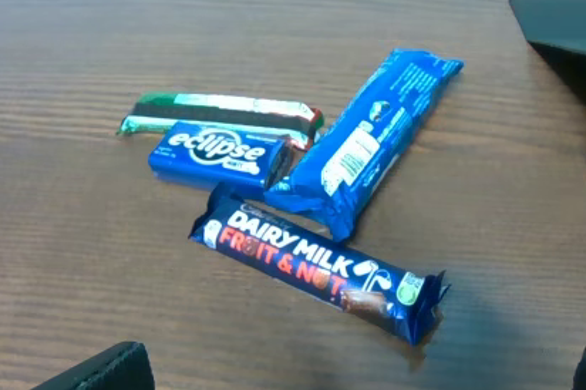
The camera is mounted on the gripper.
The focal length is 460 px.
**Question:** How far away along the pointing direction is the long blue wrapper at pixel (325, 191) from the gripper fingertips? (in metres) Return JSON.
**Answer:** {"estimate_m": 0.148}

**Question:** On which side, left or right, of the fingers is the blue packet at pixel (205, 154)? Return JSON.
**Answer:** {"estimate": "left"}

**Question:** Work out how far left or right the long blue wrapper at pixel (325, 191) is from the claw. (in metres) Return JSON. Positive means right.
**Answer:** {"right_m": -0.017}

**Question:** Looking down the gripper's axis, how far ahead of the tips is the blue packet at pixel (205, 154)? (in metres) Return JSON.
**Answer:** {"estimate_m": 0.195}

